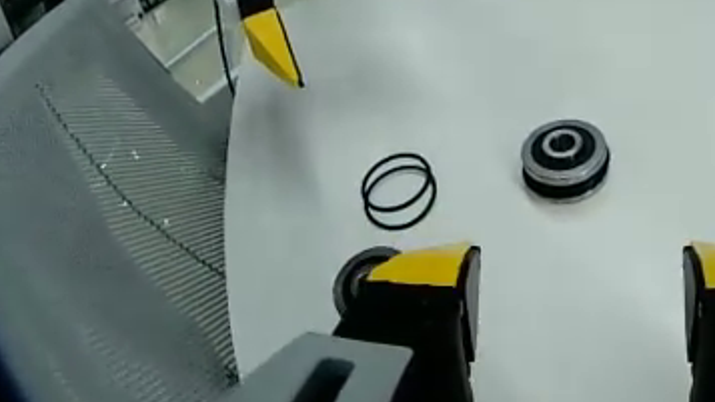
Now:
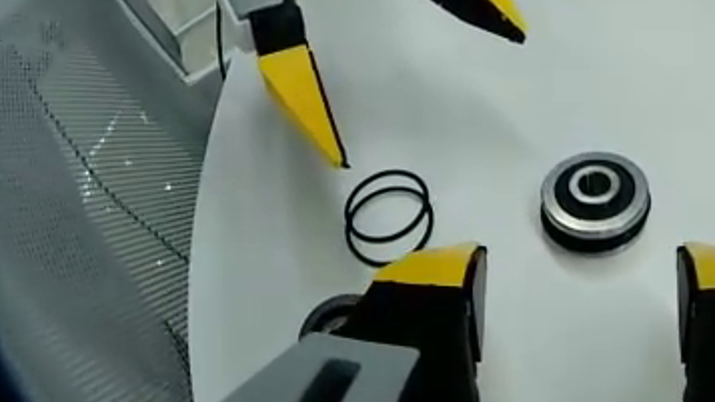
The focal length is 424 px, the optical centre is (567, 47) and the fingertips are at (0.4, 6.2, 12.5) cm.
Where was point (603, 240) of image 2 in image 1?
[572, 186]
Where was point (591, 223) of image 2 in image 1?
[561, 172]
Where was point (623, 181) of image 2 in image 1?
[586, 139]
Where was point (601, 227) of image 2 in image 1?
[570, 174]
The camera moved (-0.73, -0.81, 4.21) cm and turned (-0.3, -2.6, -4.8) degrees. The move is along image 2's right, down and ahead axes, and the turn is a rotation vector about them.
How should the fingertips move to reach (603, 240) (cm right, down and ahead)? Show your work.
Same point in image 1: (572, 186)
Lens distortion: too large to triangulate
Depth ≈ 14.1 cm
Right of the camera ≈ 1.3 cm
Down from the camera ≈ 7.0 cm
Offset = (right, down, depth) - fingertips = (1.3, 7.0, 14.1) - (0.4, 6.2, 12.5) = (0.9, 0.8, 1.6) cm
Between the fingers? no
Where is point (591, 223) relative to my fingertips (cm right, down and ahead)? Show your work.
Same point in image 1: (561, 172)
Lens distortion: too large to triangulate
Depth ≈ 14.3 cm
Right of the camera ≈ 0.9 cm
Down from the camera ≈ 6.3 cm
Offset = (right, down, depth) - fingertips = (0.9, 6.3, 14.3) - (0.4, 6.2, 12.5) = (0.5, 0.1, 1.8) cm
Between the fingers? no
